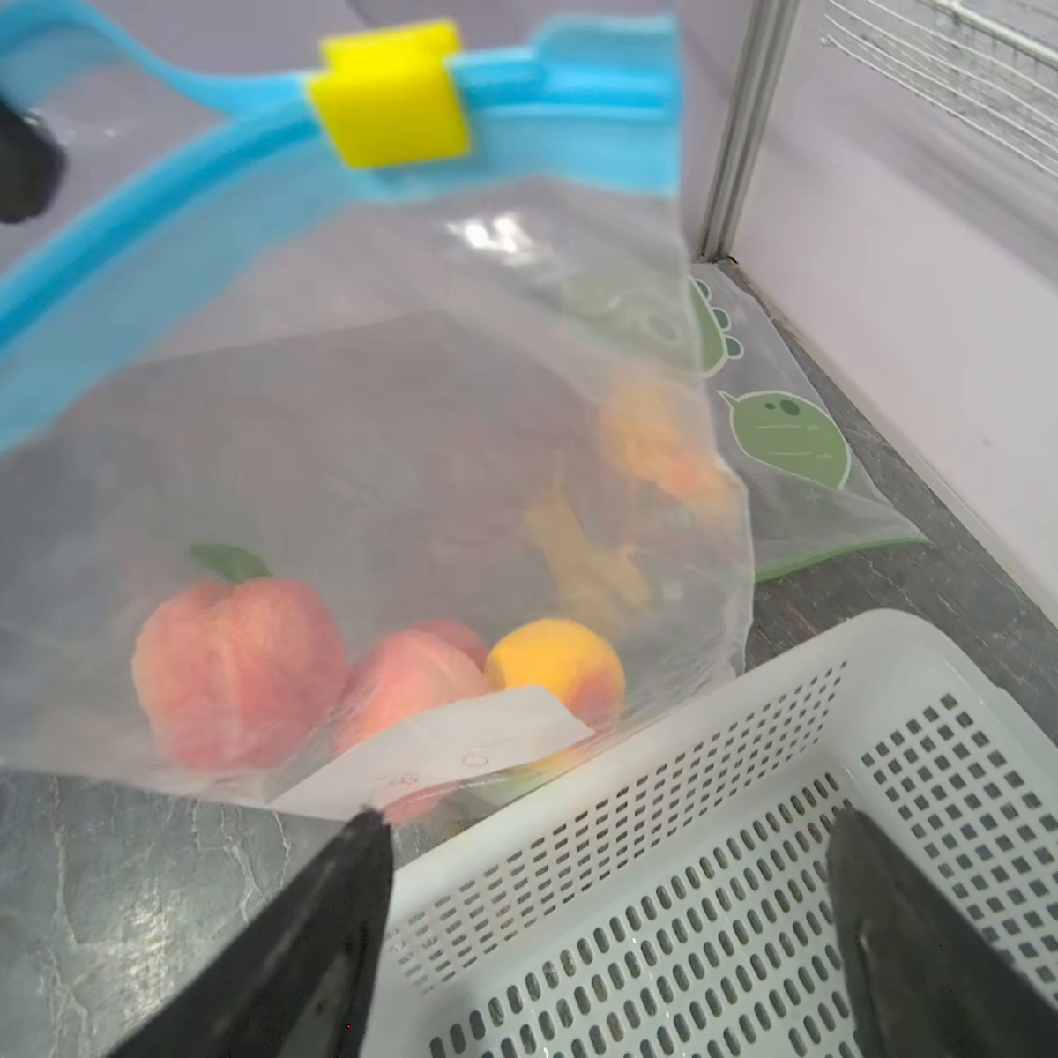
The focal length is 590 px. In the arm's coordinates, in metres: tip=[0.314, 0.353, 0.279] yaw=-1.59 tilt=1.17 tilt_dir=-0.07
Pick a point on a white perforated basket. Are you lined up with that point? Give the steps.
White perforated basket: at (669, 732)
Going straight down, the gripper lands at: (542, 984)
Gap right in the picture: about 0.048 m
Gap up in the picture: about 0.083 m
Picture right, in the arm's axes = (cos(yaw), sin(yaw)) = (cos(-1.59), sin(-1.59)) = (-0.019, -1.000)
Picture up, in the arm's axes = (-sin(yaw), cos(yaw)) = (1.000, -0.019)
Move = gap right * picture right + gap up * picture up = 0.048 * (-0.019, -1.000) + 0.083 * (1.000, -0.019) = (0.082, -0.050) m
Goal = tip + move = (0.314, 0.353) + (0.082, -0.050) = (0.396, 0.303) m
Length of the move = sqrt(0.082^2 + (-0.050)^2) = 0.096 m
Lined up (within 0.02 m)? 0.096 >= 0.02, so no
